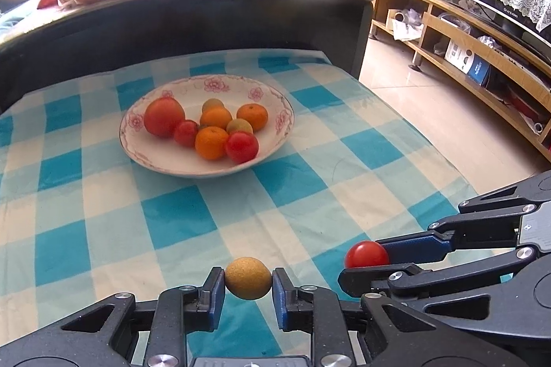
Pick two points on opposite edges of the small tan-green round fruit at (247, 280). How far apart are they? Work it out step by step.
True size ≈ 2.2 cm
Opposite edges: (247, 257), (248, 299)
Size in pixels = √((248 - 247)² + (299 - 257)²) = 42 px
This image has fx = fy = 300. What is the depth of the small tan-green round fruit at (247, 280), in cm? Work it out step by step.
Depth = focal length · true size / size in pixels = 300 · 2.2 / 42 = 15.7 cm
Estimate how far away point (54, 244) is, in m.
0.218
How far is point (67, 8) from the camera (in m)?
0.299
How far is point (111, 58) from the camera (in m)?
0.338
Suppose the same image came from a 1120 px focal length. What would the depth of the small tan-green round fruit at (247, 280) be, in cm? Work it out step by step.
Depth = focal length · true size / size in pixels = 1120 · 2.2 / 42 = 58.7 cm
